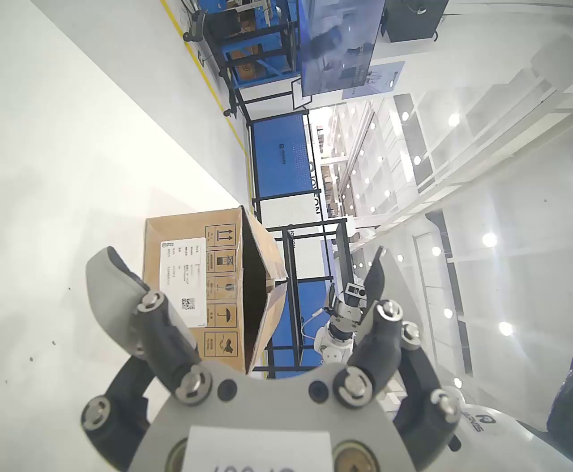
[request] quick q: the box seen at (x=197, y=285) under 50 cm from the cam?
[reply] Yes.
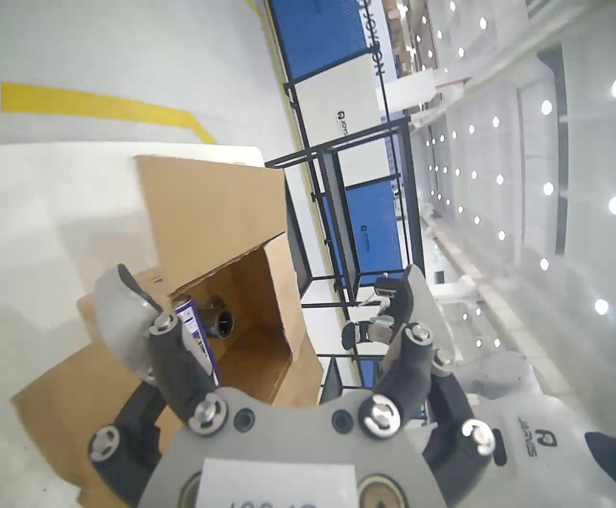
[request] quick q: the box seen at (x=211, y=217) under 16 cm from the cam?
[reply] No.
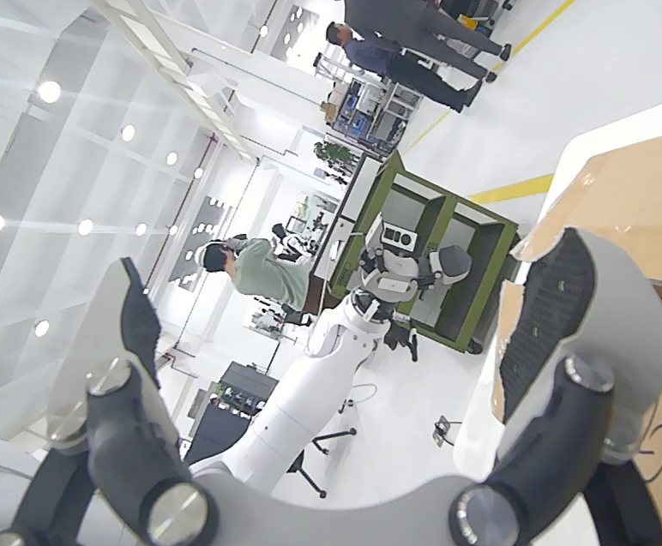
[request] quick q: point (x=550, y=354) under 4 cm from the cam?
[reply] No.
